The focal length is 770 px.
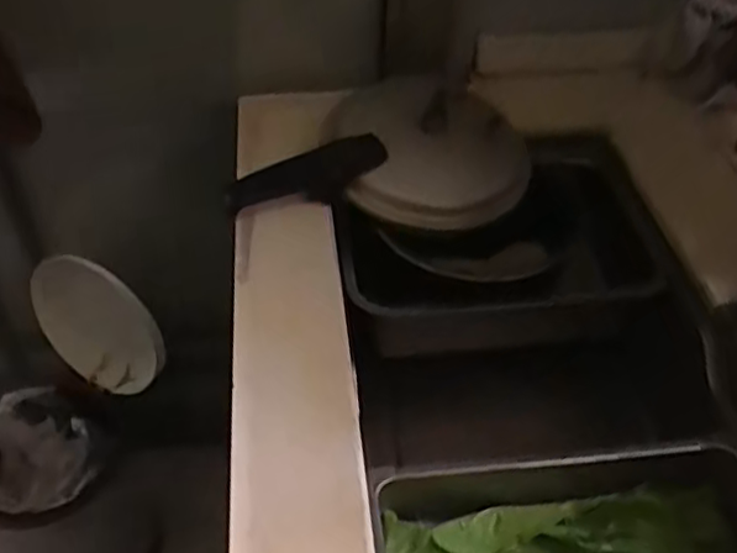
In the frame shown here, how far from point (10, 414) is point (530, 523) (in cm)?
85.4

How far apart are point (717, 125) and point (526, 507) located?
1.226 feet

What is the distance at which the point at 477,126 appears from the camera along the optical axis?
87.8cm

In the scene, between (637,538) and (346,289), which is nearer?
(637,538)

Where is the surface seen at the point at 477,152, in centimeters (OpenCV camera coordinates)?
(12.6, -14.4, 89.0)

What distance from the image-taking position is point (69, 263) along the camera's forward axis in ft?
3.652

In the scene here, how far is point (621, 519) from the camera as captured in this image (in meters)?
0.700

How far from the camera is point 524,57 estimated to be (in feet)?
3.393

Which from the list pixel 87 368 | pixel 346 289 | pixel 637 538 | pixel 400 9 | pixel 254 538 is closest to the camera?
pixel 254 538

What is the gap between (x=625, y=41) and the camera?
1.009 meters

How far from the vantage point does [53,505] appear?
106.2cm

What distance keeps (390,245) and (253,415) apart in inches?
13.75

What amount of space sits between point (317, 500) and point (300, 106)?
56.6 cm

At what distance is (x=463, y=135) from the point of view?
2.882 ft

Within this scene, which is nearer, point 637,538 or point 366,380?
point 637,538

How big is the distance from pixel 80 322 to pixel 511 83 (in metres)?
0.755

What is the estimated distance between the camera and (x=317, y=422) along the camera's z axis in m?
0.647

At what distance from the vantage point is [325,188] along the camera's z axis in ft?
2.790

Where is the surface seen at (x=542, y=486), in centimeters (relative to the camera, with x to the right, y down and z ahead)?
(16.2, 19.6, 71.5)

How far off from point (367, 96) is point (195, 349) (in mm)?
819

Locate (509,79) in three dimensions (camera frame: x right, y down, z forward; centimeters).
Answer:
(19.2, -26.9, 104.7)

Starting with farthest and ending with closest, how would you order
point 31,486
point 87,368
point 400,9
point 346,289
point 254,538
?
1. point 87,368
2. point 31,486
3. point 400,9
4. point 346,289
5. point 254,538
